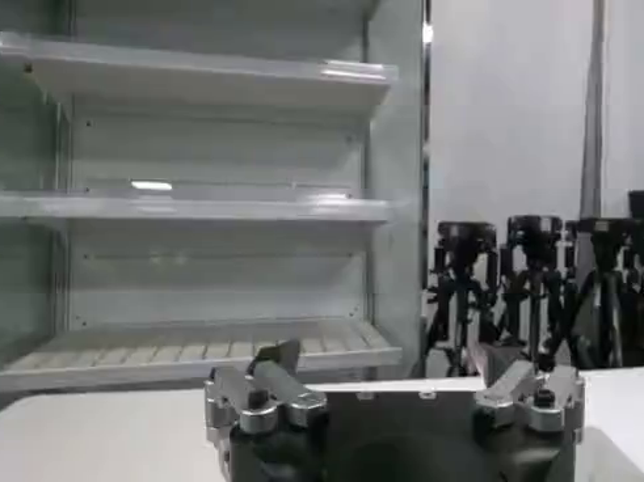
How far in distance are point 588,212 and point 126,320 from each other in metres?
1.889

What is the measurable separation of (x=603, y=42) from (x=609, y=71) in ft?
0.429

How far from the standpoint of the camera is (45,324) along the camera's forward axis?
1.285 metres

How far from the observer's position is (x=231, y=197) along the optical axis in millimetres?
1401

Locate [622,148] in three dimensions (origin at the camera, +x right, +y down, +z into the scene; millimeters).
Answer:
(1385, -427, 1869)

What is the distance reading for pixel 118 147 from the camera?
4.529 ft

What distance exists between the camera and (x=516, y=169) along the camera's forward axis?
1.806 m

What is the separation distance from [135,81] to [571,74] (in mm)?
1762

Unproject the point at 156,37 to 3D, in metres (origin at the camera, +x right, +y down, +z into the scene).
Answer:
(-0.519, -0.646, 1.426)

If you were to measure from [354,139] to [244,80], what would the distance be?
45.5 centimetres

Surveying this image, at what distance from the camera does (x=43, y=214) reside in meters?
1.009

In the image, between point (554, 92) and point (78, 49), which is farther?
point (554, 92)

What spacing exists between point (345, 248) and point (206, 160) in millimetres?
527

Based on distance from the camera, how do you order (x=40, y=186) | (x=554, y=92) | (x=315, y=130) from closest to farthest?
(x=40, y=186), (x=315, y=130), (x=554, y=92)

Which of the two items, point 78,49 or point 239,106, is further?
point 239,106

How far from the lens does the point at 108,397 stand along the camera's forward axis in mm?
666

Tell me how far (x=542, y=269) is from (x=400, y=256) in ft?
1.712

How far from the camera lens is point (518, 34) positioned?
5.919ft

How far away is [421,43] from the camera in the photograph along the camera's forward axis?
3.225 feet

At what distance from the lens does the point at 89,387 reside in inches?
40.79

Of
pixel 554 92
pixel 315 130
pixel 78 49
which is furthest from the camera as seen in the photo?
pixel 554 92

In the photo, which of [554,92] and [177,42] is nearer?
[177,42]

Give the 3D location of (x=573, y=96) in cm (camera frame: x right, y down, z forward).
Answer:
(113.2, -65.2, 184.6)
